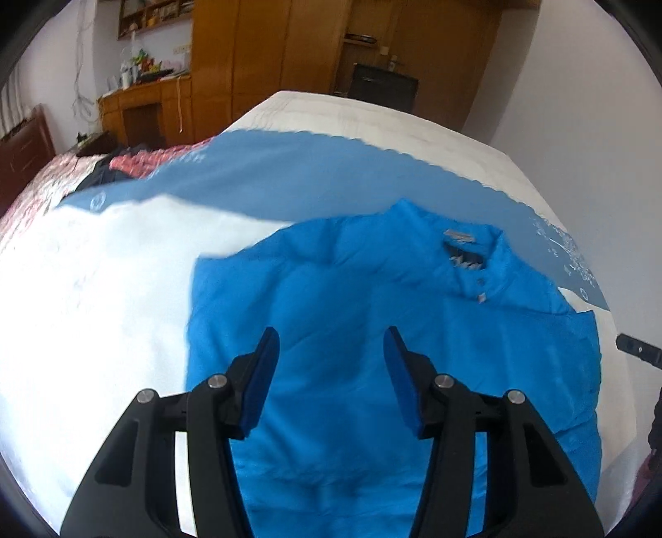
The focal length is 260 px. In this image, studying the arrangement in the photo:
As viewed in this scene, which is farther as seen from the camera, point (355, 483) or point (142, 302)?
point (142, 302)

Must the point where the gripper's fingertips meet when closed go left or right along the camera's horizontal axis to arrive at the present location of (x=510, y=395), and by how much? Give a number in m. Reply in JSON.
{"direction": "right", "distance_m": 0.060}

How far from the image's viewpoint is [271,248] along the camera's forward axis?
0.215m

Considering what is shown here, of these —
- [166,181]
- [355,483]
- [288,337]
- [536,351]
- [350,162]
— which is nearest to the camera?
[355,483]

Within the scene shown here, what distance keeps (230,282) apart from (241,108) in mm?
1868

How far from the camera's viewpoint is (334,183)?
0.343 metres

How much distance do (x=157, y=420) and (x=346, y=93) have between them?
1727 millimetres

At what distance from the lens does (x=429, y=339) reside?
19.3 centimetres

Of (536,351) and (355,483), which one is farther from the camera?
(536,351)

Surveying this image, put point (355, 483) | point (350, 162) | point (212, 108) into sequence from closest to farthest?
point (355, 483) → point (350, 162) → point (212, 108)

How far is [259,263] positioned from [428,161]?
0.457 metres

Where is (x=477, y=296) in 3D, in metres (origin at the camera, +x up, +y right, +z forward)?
(-0.020, 0.149, 0.242)

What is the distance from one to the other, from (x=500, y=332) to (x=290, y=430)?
0.211 m

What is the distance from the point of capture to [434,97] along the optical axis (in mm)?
1578

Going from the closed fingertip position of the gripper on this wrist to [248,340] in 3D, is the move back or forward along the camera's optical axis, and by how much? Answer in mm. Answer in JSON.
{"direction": "forward", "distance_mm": 24}

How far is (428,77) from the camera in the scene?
1.452 m

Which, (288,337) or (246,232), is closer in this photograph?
(288,337)

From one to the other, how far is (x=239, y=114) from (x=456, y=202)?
1777 millimetres

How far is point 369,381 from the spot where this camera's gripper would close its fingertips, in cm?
5.4

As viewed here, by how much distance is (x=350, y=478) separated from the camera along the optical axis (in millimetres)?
120

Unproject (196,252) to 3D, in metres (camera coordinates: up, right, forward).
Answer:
(0.025, -0.140, 0.229)

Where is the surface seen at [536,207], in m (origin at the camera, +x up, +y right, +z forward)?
(0.188, 0.540, 0.516)

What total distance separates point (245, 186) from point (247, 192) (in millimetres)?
14

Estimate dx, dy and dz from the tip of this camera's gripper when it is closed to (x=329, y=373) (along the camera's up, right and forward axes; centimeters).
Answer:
(-2.9, -0.4, 2.9)

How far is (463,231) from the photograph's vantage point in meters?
0.301

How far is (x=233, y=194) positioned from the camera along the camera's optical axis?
28.9 cm

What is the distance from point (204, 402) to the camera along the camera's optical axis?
64 mm
